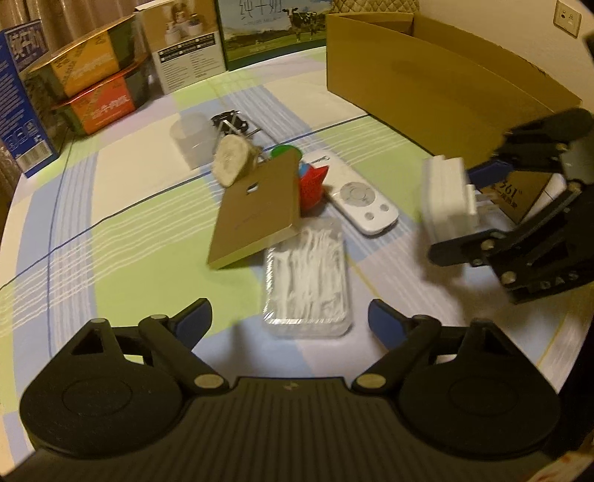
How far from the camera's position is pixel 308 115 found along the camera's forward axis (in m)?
0.35

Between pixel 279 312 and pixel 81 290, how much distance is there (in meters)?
0.20

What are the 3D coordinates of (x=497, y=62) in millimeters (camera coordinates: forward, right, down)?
(278, 323, -271)

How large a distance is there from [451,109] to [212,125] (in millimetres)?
281

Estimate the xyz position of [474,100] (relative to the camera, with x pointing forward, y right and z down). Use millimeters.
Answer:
(200, 176, -130)

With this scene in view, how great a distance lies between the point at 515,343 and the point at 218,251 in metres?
0.26

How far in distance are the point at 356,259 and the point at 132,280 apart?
19.6 cm

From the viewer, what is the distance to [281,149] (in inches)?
10.16

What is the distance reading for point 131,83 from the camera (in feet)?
1.19

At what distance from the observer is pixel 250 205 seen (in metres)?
0.22

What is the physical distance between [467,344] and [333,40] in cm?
39.0

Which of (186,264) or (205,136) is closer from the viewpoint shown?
(186,264)

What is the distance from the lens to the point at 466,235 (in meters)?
0.14

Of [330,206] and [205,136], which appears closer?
[330,206]

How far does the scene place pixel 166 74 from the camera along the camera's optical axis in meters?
0.41

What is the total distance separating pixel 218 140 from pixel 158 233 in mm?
134

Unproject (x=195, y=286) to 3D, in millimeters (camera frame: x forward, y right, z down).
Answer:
(213, -77, 42)

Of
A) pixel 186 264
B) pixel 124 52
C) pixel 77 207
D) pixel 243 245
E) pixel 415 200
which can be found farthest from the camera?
pixel 124 52

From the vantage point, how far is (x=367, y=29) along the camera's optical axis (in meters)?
0.25

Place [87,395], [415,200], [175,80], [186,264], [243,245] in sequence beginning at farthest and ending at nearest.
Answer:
[175,80]
[415,200]
[186,264]
[243,245]
[87,395]

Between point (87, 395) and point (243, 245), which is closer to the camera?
point (87, 395)

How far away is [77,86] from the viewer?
0.30 metres

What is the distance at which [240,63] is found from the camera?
0.47 meters
